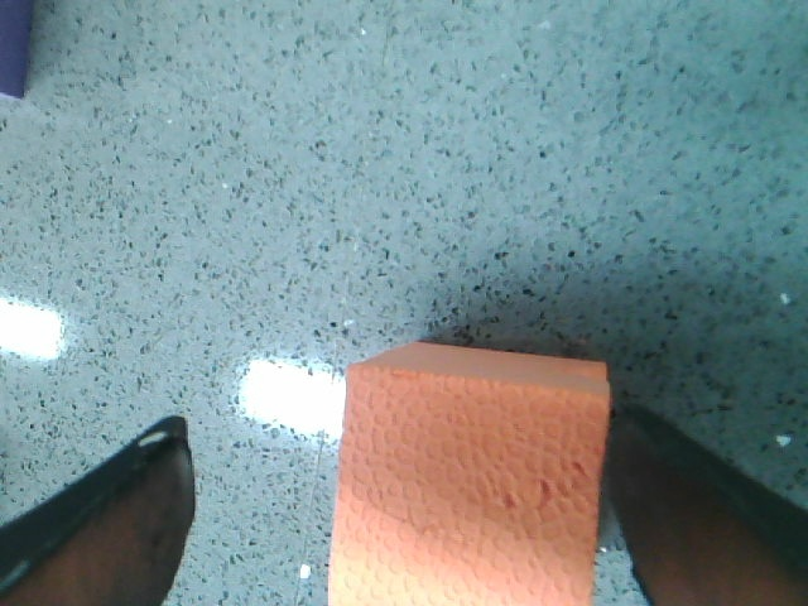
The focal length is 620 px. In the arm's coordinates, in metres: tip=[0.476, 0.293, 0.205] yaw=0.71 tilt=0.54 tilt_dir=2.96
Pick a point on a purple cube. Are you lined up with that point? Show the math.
Purple cube: pixel (15, 44)
Where the gripper would land: (424, 450)
Error right in the picture ≈ -0.165 m
Error up in the picture ≈ 0.130 m
Picture right, in the arm's axes = (cos(yaw), sin(yaw)) = (cos(0.71), sin(0.71)) = (0.758, 0.652)
Picture up, in the arm's axes = (-sin(yaw), cos(yaw)) = (-0.652, 0.758)
Move = error right × picture right + error up × picture up = -0.165 × (0.758, 0.652) + 0.130 × (-0.652, 0.758) = (-0.210, -0.009) m
Goal = tip + move = (0.476, 0.293) + (-0.210, -0.009) = (0.266, 0.284) m
Length of the move = √((-0.210)² + (-0.009)²) = 0.210 m
Lined up (within 0.02 m)? 0.210 ≥ 0.02, so no
